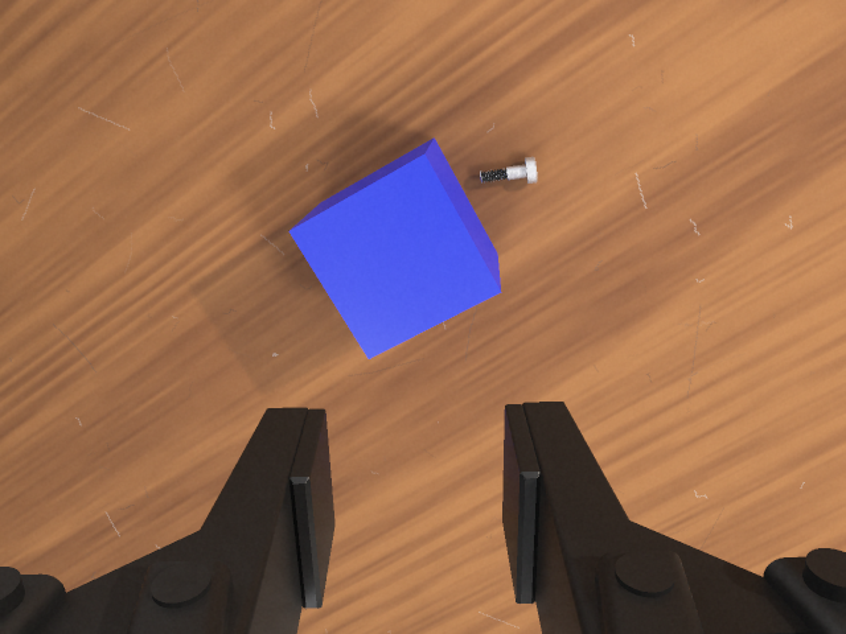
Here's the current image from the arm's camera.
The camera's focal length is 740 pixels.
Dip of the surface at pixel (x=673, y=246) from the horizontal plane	0°
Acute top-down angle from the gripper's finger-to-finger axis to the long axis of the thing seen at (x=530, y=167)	7°
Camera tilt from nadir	20°
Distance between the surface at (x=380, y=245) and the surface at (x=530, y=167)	0.07 m
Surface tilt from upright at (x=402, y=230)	90°
